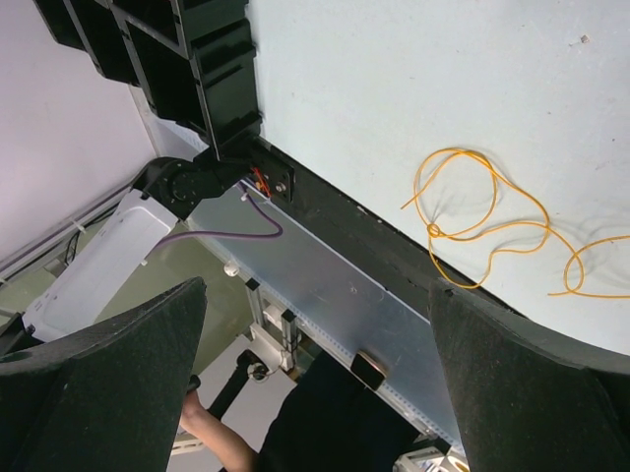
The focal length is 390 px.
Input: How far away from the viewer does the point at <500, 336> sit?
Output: ~90 millimeters
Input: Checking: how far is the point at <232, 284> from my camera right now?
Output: ~2135 millimeters
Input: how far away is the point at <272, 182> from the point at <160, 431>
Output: ~458 millimeters
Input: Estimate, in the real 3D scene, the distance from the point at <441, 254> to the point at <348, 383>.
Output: ~667 millimeters
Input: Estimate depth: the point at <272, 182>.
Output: ~545 millimeters
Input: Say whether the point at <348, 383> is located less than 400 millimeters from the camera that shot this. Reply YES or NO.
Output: NO
